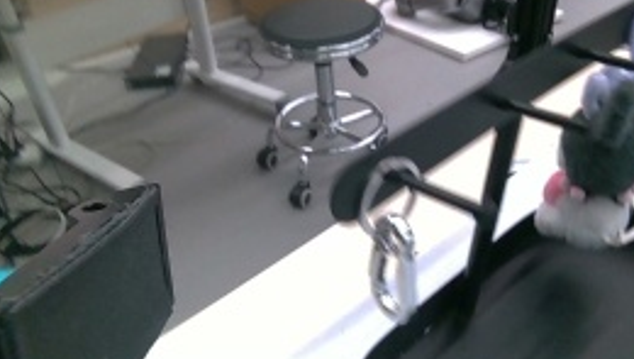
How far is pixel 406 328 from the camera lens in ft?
1.037

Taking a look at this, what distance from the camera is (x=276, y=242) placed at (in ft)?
4.513

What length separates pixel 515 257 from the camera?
0.379 meters

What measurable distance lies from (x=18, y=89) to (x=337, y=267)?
2108 mm

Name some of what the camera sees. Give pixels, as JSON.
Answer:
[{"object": "carabiner", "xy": [393, 267]}]

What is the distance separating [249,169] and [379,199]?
4.812 feet

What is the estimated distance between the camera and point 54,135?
5.398 feet

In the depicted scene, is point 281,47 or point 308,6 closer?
point 281,47

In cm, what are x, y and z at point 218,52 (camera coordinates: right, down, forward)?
(-41.4, -54.2, 231.0)

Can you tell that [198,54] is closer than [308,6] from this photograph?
No

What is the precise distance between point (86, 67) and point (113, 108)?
433 mm

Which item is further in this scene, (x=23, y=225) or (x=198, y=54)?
(x=198, y=54)

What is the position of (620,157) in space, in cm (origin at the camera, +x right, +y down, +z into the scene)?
(17.4, -1.3, 28.7)

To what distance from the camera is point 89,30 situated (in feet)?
5.382

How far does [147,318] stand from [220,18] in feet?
8.467

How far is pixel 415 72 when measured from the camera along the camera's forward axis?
2.060 meters

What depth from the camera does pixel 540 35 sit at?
4.458 feet

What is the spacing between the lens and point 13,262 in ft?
4.599
